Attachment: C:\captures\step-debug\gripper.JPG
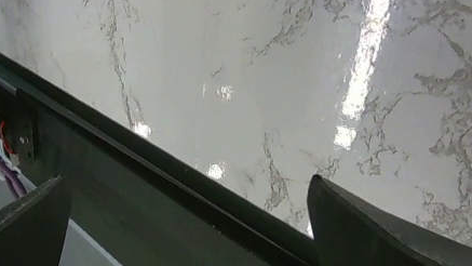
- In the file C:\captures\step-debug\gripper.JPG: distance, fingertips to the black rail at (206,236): 185 millimetres.
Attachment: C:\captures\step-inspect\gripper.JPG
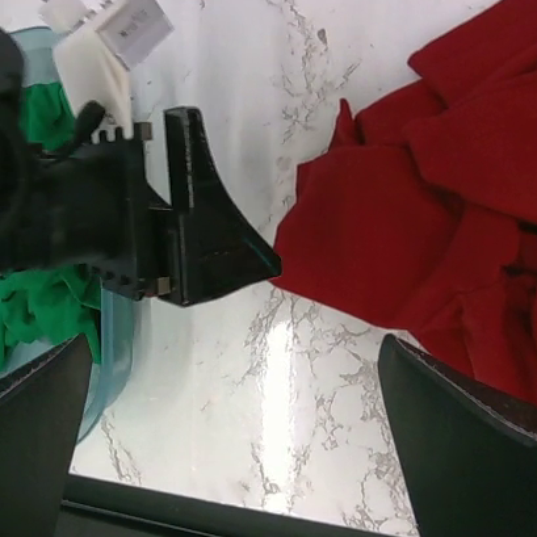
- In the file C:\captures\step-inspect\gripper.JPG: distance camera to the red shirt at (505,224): 293 millimetres.
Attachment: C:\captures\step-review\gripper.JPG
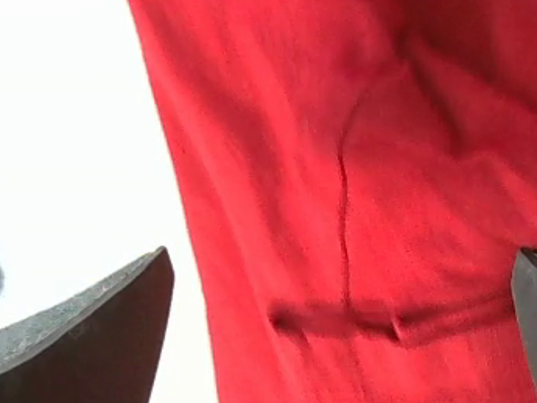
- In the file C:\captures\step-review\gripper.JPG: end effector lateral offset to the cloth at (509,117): Right: 38 millimetres.
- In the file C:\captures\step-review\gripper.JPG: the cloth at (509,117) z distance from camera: 137 millimetres.
